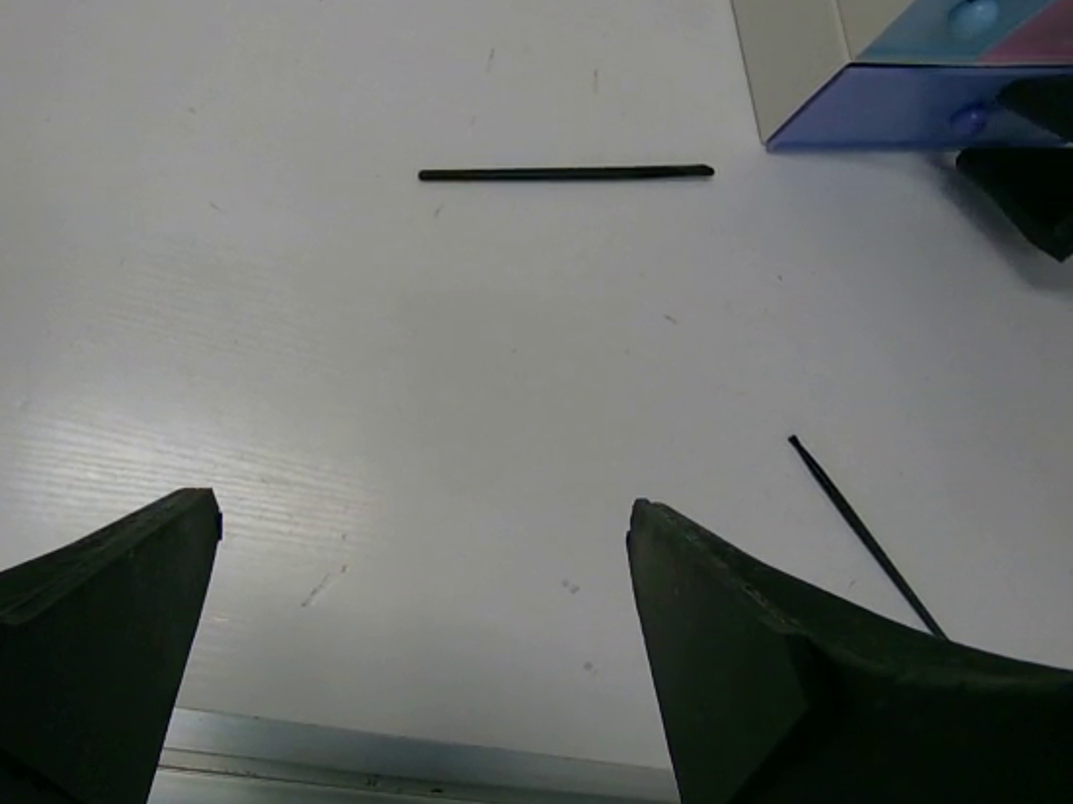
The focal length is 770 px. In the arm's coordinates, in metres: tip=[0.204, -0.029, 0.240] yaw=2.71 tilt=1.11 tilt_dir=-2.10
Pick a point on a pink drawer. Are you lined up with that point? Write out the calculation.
Pink drawer: at (1044, 40)
Going straight down, the gripper lands at: (345, 561)
Gap right in the picture ~ 0.323 m
Gap up in the picture ~ 0.249 m
Picture right, in the arm's axes = (cos(yaw), sin(yaw)) = (cos(2.71), sin(2.71)) = (-0.908, 0.418)
Picture up, in the arm's axes = (-sin(yaw), cos(yaw)) = (-0.418, -0.908)
Move = gap right * picture right + gap up * picture up = 0.323 * (-0.908, 0.418) + 0.249 * (-0.418, -0.908) = (-0.397, -0.091) m
Goal = tip + move = (0.204, -0.029) + (-0.397, -0.091) = (-0.193, -0.120) m
Length of the move = sqrt((-0.397)**2 + (-0.091)**2) = 0.407 m
Lined up (within 0.02 m)? 0.407 >= 0.02, so no
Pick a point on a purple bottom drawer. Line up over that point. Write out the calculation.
Purple bottom drawer: at (931, 108)
Going straight down, the gripper lands at: (345, 561)
Gap right in the picture ~ 0.314 m
Gap up in the picture ~ 0.250 m
Picture right, in the arm's axes = (cos(yaw), sin(yaw)) = (cos(2.71), sin(2.71)) = (-0.908, 0.418)
Picture up, in the arm's axes = (-sin(yaw), cos(yaw)) = (-0.418, -0.908)
Move = gap right * picture right + gap up * picture up = 0.314 * (-0.908, 0.418) + 0.250 * (-0.418, -0.908) = (-0.390, -0.096) m
Goal = tip + move = (0.204, -0.029) + (-0.390, -0.096) = (-0.186, -0.125) m
Length of the move = sqrt((-0.390)**2 + (-0.096)**2) = 0.402 m
Lined up already (within 0.02 m)? 0.402 >= 0.02, so no
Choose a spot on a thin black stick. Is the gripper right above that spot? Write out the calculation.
Thin black stick: at (849, 516)
Going straight down, the gripper lands at: (345, 561)
Gap right in the picture ~ 0.279 m
Gap up in the picture ~ 0.027 m
Picture right, in the arm's axes = (cos(yaw), sin(yaw)) = (cos(2.71), sin(2.71)) = (-0.908, 0.418)
Picture up, in the arm's axes = (-sin(yaw), cos(yaw)) = (-0.418, -0.908)
Move = gap right * picture right + gap up * picture up = 0.279 * (-0.908, 0.418) + 0.027 * (-0.418, -0.908) = (-0.265, 0.092) m
Goal = tip + move = (0.204, -0.029) + (-0.265, 0.092) = (-0.061, 0.063) m
Length of the move = sqrt((-0.265)**2 + 0.092**2) = 0.281 m
Lined up (within 0.02 m)? 0.281 >= 0.02, so no
